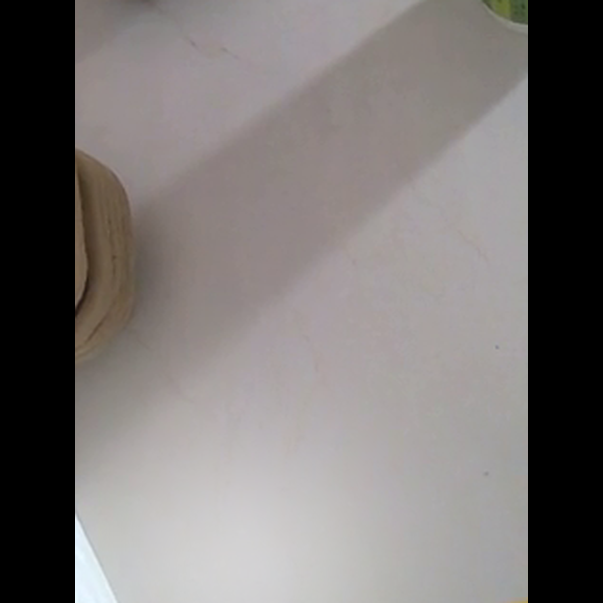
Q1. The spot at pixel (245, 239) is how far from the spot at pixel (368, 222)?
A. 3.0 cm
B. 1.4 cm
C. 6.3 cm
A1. C. 6.3 cm

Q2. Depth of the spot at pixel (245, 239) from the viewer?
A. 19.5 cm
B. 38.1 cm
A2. B. 38.1 cm

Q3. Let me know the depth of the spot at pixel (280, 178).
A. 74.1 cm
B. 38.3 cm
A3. B. 38.3 cm

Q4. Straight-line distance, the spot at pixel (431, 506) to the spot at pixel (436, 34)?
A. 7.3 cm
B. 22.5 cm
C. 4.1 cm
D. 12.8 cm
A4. B. 22.5 cm

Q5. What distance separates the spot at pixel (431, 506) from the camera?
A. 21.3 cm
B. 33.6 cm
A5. B. 33.6 cm

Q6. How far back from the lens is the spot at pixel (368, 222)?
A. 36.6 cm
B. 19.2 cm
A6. A. 36.6 cm

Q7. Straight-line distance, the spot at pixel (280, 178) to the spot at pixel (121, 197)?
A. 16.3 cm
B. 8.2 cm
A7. B. 8.2 cm

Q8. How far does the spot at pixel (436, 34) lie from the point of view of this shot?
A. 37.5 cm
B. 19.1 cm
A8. A. 37.5 cm

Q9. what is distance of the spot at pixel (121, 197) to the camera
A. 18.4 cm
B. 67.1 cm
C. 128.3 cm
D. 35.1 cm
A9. D. 35.1 cm

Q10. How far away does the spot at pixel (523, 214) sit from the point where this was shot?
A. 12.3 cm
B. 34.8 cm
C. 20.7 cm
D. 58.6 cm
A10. B. 34.8 cm

